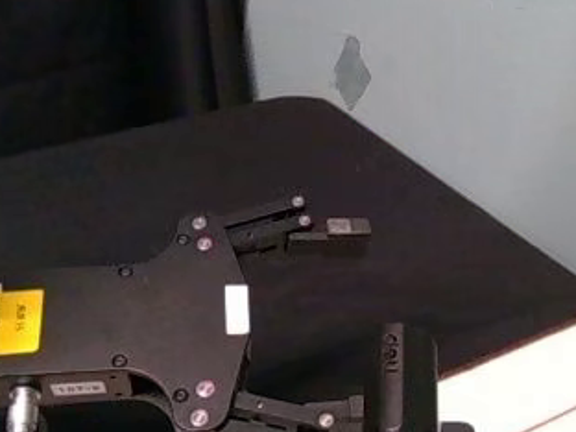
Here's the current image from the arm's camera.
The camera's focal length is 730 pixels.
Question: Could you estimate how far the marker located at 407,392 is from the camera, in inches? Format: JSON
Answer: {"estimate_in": 6.5}

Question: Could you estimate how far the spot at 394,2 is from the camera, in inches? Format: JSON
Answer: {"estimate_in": 23.4}

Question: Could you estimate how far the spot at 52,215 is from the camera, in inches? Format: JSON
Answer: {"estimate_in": 23.4}

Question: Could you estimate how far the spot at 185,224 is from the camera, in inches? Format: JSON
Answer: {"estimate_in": 11.2}

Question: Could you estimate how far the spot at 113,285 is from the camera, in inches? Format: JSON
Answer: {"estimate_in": 10.7}

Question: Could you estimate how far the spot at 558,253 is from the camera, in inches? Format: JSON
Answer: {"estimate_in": 19.3}

